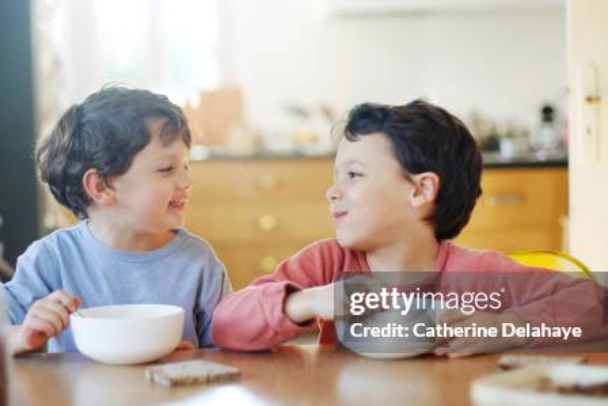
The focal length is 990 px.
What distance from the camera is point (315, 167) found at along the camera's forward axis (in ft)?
12.9

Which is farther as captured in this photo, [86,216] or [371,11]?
[371,11]

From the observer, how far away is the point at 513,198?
384 centimetres

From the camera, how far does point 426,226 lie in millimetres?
1452

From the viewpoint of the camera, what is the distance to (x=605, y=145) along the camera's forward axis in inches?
107

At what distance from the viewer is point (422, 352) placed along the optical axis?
1137 millimetres

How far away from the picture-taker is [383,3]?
4.36m

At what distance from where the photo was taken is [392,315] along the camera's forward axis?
1129 millimetres

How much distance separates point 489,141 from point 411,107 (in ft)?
9.36

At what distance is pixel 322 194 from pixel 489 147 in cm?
79

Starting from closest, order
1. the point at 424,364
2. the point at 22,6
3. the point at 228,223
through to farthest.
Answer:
1. the point at 424,364
2. the point at 22,6
3. the point at 228,223

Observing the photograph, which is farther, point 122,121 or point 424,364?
point 122,121

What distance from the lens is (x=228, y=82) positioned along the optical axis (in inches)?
181

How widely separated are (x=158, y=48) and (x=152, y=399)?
3.75m

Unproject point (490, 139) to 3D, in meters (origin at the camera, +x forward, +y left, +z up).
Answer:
(4.22, -0.79, 0.27)

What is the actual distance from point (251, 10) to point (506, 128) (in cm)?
128

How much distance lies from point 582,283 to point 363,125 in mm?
372

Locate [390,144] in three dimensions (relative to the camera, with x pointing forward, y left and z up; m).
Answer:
(1.42, -0.12, 0.08)

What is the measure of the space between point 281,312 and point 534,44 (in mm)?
3644

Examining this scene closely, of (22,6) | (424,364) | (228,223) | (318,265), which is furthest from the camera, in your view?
(228,223)

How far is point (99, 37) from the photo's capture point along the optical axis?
4492 millimetres

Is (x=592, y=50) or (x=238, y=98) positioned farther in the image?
(x=238, y=98)

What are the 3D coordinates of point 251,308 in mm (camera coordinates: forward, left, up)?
(1216, 65, -131)
